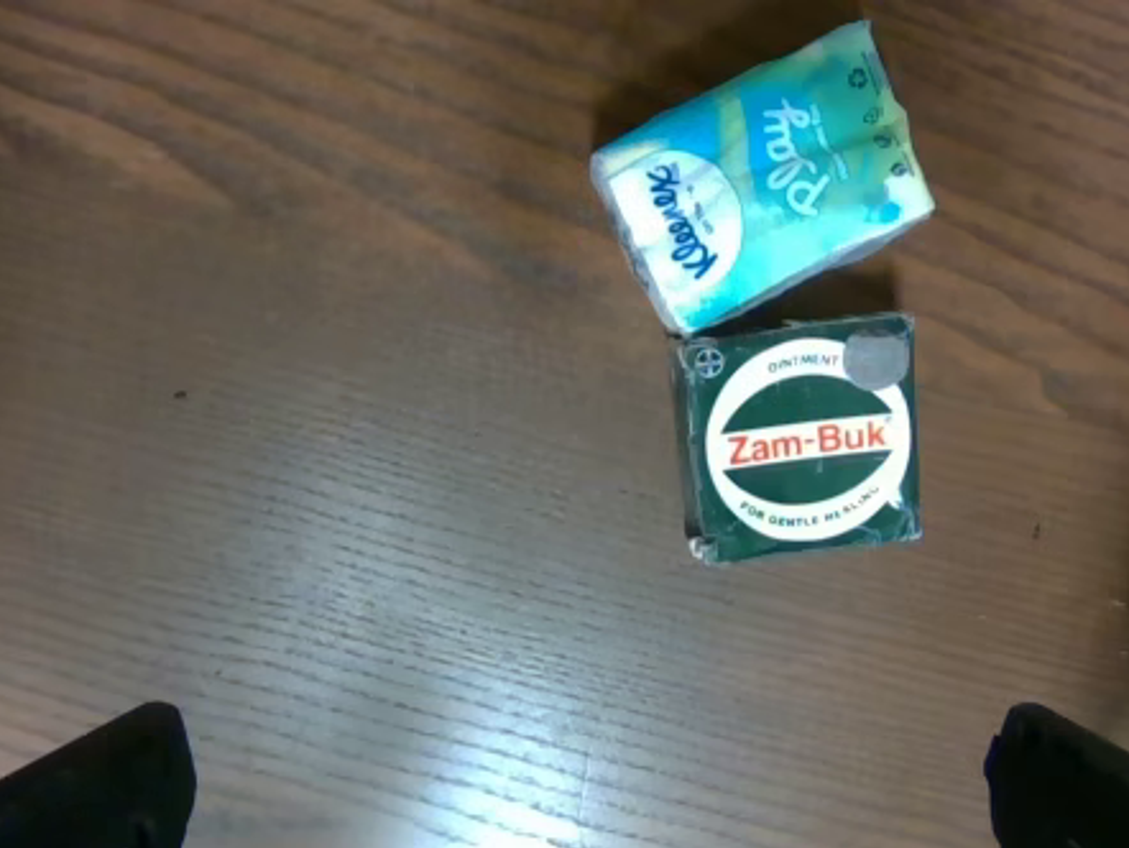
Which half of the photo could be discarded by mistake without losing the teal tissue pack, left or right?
left
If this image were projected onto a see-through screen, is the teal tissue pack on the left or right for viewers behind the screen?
left
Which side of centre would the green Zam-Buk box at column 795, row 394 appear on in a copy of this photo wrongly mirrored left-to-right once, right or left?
left
